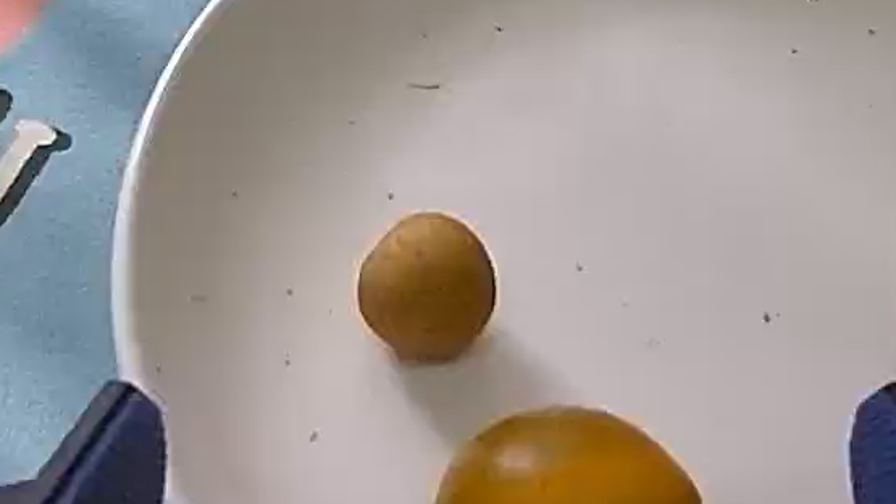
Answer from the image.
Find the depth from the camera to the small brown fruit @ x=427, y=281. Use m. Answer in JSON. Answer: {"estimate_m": 0.179}
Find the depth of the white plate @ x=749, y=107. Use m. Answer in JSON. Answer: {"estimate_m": 0.240}
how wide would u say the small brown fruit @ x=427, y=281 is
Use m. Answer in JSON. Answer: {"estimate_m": 0.026}
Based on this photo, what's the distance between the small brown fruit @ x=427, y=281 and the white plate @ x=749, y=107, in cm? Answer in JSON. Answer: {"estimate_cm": 10.1}
